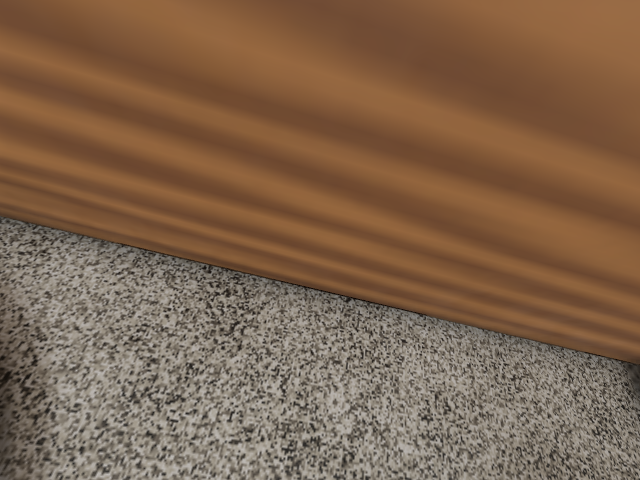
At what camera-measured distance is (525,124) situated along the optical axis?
0.114 meters

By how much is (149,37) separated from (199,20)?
2.5 cm

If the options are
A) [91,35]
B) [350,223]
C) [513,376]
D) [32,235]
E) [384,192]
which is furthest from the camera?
[513,376]

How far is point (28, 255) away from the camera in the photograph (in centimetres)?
27.3

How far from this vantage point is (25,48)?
0.121 metres

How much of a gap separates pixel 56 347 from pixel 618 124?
1.347 feet

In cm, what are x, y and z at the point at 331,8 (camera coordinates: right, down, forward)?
(0.4, -7.9, 9.1)

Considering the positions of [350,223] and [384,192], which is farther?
[350,223]

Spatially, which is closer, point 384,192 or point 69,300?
point 384,192

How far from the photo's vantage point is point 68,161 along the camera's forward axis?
7.35 inches

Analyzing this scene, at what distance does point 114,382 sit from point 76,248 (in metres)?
0.149

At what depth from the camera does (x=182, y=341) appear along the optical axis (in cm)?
26.6

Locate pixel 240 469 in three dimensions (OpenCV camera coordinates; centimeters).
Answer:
(-6.8, 19.7, 23.0)

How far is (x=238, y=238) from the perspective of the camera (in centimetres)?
24.3

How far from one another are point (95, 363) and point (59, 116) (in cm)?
21.2

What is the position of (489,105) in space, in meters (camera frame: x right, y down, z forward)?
(0.070, -0.055, 0.110)

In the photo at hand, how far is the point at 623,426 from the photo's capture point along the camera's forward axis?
322mm

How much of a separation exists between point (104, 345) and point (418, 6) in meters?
0.336

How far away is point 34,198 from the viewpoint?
0.241 meters

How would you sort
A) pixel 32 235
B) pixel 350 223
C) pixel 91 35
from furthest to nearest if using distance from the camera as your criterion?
1. pixel 32 235
2. pixel 350 223
3. pixel 91 35

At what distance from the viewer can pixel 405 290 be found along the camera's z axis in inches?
11.13

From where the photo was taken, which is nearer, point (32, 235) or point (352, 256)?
point (352, 256)

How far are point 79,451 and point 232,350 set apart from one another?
0.432ft
